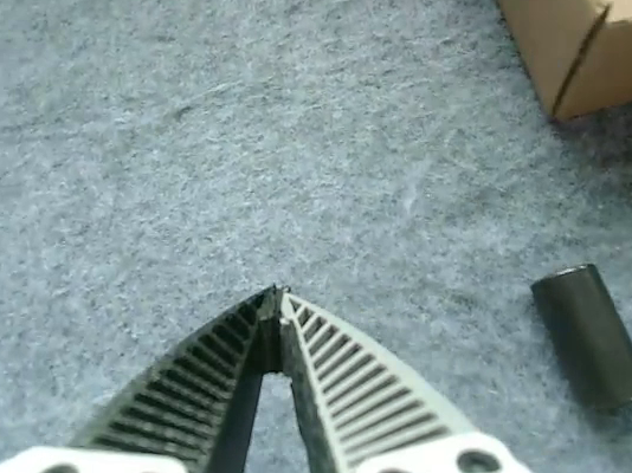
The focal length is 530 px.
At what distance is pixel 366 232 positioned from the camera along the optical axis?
0.170m

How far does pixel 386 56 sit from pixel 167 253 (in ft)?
0.335

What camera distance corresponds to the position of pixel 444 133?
17.4 centimetres

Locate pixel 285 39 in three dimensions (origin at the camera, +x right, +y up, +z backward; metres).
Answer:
(-0.011, 0.073, -0.196)

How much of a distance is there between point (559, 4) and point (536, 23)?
0.060ft

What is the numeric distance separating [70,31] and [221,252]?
4.78 inches

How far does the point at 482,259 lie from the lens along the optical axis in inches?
6.33

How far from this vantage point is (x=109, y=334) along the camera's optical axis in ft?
0.582

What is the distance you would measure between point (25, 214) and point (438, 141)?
0.495ft

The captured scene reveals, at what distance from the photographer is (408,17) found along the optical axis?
0.189 metres

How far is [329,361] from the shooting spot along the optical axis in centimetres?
10.4

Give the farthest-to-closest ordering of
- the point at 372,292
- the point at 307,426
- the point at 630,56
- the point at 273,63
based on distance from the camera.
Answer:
1. the point at 273,63
2. the point at 372,292
3. the point at 630,56
4. the point at 307,426

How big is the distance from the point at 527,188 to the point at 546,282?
34mm

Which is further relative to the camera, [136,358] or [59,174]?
[59,174]

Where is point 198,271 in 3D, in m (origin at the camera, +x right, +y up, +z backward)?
(-0.039, -0.012, -0.177)

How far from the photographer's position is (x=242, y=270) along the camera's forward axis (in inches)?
6.87

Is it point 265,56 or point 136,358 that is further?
point 265,56

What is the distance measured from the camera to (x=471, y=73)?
7.01 inches

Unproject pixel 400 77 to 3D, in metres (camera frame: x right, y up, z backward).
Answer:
(0.029, 0.055, -0.183)

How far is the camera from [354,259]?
0.168 meters

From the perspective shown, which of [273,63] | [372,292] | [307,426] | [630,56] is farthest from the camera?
[273,63]

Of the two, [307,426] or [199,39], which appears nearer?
[307,426]

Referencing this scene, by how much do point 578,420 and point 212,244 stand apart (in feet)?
0.391
